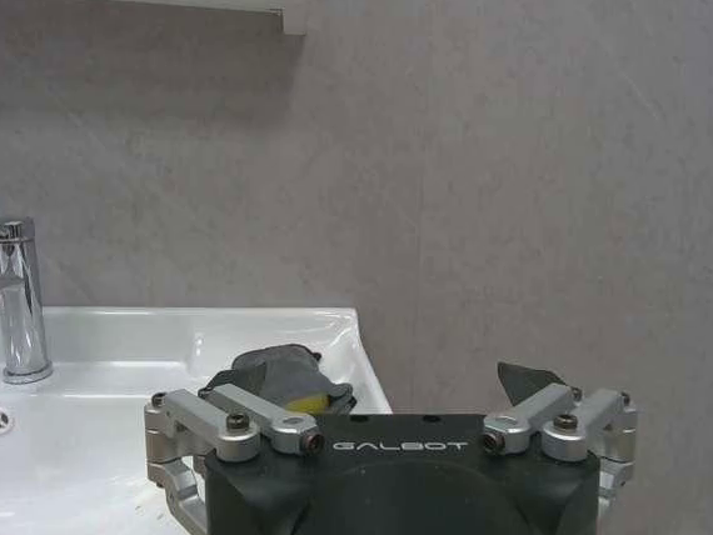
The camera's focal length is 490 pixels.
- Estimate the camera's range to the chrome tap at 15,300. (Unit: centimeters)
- 55.8 centimeters from the camera.
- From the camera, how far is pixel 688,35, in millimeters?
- It's about 697 millimeters away.
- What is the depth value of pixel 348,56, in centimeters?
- Roughly 64.5 centimeters from the viewpoint.
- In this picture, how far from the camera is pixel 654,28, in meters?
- 0.689 meters or so.
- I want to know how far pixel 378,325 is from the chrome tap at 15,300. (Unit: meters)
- ~0.452 meters
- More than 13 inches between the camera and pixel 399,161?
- Yes.
